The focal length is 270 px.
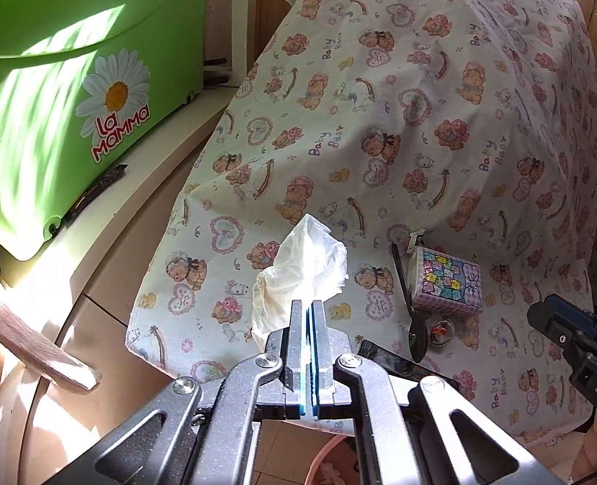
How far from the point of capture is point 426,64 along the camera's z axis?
18.7cm

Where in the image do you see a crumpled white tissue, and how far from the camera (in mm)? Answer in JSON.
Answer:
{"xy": [300, 266], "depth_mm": 132}

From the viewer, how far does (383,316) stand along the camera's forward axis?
0.214m

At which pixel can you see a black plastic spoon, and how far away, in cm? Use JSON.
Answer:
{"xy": [411, 305], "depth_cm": 20.6}

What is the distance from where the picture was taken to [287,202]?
9.66 inches

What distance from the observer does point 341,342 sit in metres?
0.092

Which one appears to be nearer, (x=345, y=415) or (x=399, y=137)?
(x=345, y=415)

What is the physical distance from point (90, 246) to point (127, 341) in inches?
4.12

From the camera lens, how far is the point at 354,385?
0.071 metres

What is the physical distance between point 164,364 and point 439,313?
24.1cm

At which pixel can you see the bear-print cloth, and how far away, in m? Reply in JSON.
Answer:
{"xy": [413, 101], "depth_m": 0.194}

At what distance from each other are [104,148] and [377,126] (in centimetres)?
29.3

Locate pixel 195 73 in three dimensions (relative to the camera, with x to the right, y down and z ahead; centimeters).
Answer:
(-16.6, -26.8, 33.9)

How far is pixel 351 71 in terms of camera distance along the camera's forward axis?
0.220 m

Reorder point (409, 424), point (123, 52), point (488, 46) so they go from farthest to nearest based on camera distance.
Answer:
point (123, 52) > point (488, 46) > point (409, 424)

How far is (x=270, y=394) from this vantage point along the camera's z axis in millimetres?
69

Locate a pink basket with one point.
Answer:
(331,473)

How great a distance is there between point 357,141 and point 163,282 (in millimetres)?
207

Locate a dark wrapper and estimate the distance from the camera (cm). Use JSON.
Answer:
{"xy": [395, 362], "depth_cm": 18.4}

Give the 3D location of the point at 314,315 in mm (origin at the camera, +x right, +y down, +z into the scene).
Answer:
(7, 30, 106)

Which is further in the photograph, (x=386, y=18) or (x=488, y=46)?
(x=386, y=18)

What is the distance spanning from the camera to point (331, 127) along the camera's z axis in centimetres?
22.7
